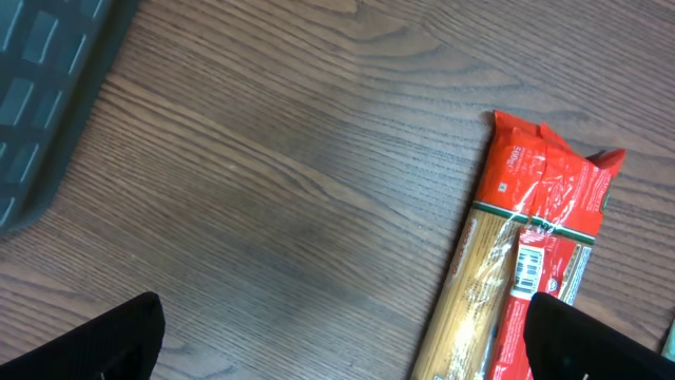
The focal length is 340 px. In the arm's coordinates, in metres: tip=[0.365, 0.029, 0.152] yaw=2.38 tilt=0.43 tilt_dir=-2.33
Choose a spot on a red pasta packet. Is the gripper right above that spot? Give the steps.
Red pasta packet: pixel (561, 201)
Where the gripper would land: (338, 231)
Gap right in the image ≈ 0.141 m
Gap up in the image ≈ 0.026 m
Image right, in the arm's axes = (cos(yaw), sin(yaw)) = (cos(2.38), sin(2.38)) = (-0.724, 0.690)
Image up, in the arm's axes = (-sin(yaw), cos(yaw)) = (-0.690, -0.724)
Move = gap right · image right + gap up · image up = 0.141 · (-0.724, 0.690) + 0.026 · (-0.690, -0.724) = (-0.120, 0.078) m
New position = tip + move = (0.365, 0.029) + (-0.120, 0.078) = (0.245, 0.107) m
Distance to move = √((-0.120)² + 0.078²) = 0.143 m
Lined up (within 0.02 m)? 0.143 ≥ 0.02, so no
